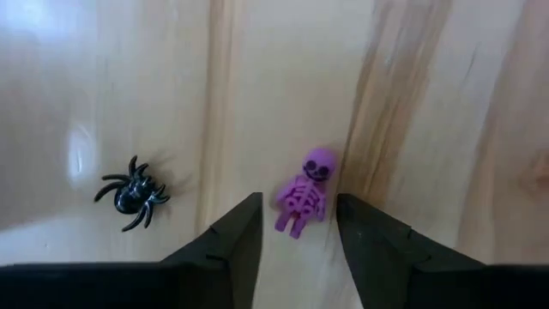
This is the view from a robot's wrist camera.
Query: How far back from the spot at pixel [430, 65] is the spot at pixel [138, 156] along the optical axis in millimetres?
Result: 26
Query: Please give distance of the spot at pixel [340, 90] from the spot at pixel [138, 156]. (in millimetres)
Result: 83
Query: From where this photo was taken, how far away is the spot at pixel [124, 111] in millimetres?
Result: 109
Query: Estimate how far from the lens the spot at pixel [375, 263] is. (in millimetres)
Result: 75
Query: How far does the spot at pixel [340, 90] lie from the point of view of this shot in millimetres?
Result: 94
